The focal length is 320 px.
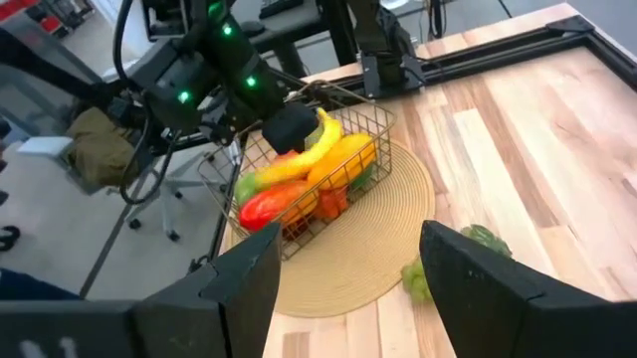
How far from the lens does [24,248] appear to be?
2.301 meters

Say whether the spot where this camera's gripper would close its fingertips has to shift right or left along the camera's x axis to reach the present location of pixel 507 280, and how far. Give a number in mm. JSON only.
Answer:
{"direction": "right", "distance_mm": 27}

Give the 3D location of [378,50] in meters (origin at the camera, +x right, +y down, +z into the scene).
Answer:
(0.109, -0.254, 0.623)

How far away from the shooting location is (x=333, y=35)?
995mm

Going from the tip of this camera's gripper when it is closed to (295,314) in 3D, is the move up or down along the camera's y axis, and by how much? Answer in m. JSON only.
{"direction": "down", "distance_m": 0.170}

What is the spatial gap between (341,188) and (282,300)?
0.191m

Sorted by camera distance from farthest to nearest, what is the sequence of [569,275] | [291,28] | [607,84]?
[291,28], [607,84], [569,275]

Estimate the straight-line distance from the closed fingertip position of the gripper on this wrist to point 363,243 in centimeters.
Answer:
39.9

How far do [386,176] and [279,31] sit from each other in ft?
2.241

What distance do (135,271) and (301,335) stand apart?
1724 millimetres

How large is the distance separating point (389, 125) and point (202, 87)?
393mm

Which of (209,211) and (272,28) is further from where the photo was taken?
(209,211)

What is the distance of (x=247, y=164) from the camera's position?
71.7 centimetres

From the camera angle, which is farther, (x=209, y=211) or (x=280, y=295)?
(x=209, y=211)

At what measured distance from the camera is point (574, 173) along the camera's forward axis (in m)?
0.462

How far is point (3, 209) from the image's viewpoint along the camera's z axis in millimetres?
2788

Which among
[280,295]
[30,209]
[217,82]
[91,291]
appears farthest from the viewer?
[30,209]

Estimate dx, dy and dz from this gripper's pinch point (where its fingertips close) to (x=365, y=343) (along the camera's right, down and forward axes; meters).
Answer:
(0.044, 0.185, 0.295)

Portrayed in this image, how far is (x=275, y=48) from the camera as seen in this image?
104.1 cm

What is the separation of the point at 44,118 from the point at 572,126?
6.889ft

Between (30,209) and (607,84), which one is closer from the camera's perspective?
(607,84)

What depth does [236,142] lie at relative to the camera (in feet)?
2.471

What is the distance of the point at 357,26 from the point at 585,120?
0.412m

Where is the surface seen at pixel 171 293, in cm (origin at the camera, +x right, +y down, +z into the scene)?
(-2.8, 2.1, 6.1)

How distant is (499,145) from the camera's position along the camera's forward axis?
0.537m

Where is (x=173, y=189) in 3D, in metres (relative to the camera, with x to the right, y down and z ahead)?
(-0.951, 0.050, 2.066)

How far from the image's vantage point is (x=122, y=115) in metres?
0.742
